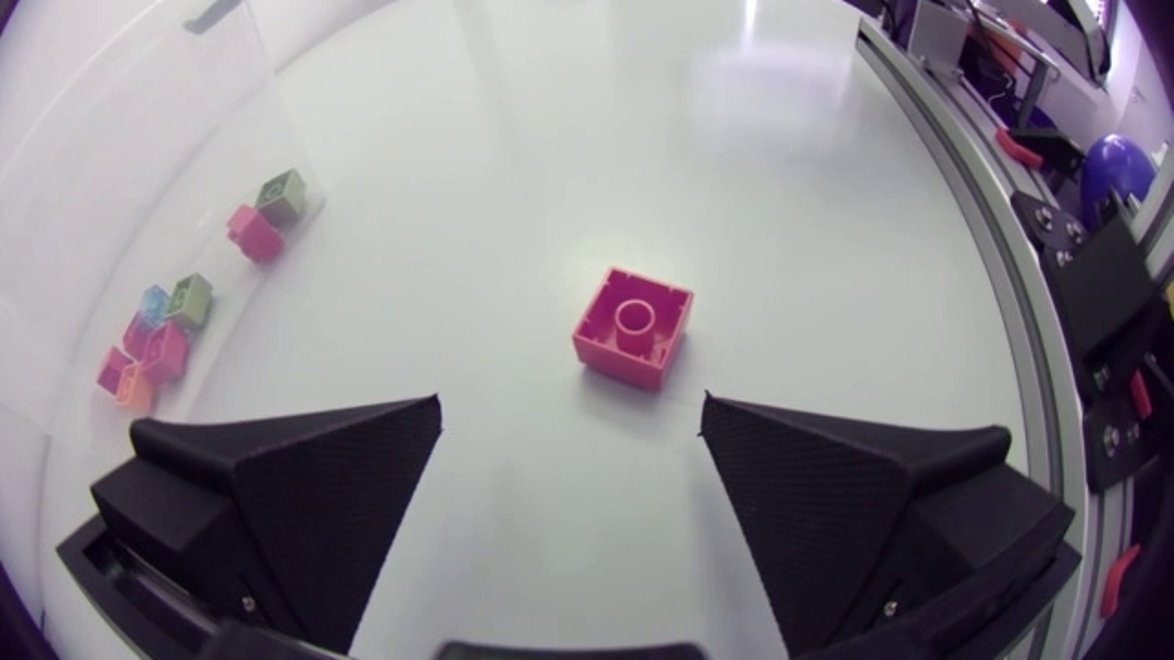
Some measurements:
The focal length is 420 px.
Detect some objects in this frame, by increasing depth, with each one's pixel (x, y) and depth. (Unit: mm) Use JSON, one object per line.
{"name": "pink toy block", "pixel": [631, 330], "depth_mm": 135}
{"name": "pink toy block", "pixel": [250, 230], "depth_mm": 189}
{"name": "green toy block", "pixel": [281, 200], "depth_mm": 205}

